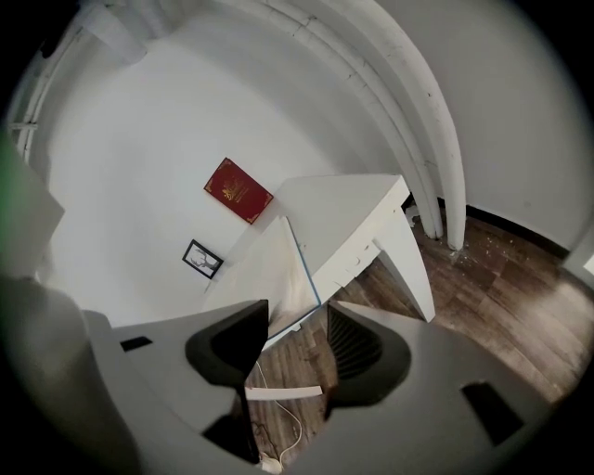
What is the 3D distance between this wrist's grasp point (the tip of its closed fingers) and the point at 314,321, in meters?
0.991

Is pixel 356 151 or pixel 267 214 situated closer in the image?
pixel 267 214

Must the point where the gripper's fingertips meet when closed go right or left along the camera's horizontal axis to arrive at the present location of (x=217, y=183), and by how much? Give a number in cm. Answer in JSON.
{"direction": "left", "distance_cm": 34.0}

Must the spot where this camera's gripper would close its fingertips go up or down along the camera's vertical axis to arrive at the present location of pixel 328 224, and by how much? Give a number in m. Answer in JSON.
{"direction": "up", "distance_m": 0.064}

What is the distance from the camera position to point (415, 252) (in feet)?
0.590

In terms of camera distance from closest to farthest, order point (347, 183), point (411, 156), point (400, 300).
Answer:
point (347, 183) < point (411, 156) < point (400, 300)

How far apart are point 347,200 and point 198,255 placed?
0.793 meters

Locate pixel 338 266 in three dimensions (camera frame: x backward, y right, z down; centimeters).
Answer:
(-11.9, 3.5, 2.9)

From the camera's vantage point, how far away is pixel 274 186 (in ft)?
2.077

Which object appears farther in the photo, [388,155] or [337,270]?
[388,155]

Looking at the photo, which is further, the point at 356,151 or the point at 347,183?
the point at 356,151

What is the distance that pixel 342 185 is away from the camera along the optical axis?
17.9cm

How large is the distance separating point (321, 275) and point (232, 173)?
0.588m

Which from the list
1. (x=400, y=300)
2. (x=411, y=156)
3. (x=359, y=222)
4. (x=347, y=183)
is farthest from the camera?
(x=400, y=300)

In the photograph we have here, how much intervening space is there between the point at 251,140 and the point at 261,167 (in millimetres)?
129

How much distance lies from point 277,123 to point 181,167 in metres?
0.481

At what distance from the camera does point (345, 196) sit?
157 mm

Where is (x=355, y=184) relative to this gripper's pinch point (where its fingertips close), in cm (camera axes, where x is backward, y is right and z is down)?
(-5.1, 7.5, -11.4)

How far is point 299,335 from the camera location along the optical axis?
90.6 cm

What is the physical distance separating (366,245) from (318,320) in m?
0.973

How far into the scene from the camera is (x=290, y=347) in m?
0.886

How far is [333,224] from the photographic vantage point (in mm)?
144

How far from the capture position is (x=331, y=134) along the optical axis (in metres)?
0.595

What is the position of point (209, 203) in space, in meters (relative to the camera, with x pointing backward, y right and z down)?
(-0.588, -0.422, -0.144)

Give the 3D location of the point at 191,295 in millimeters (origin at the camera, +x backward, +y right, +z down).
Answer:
(-728, -689, 397)

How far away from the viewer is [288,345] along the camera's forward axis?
90.7 centimetres

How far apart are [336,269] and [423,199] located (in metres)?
0.694
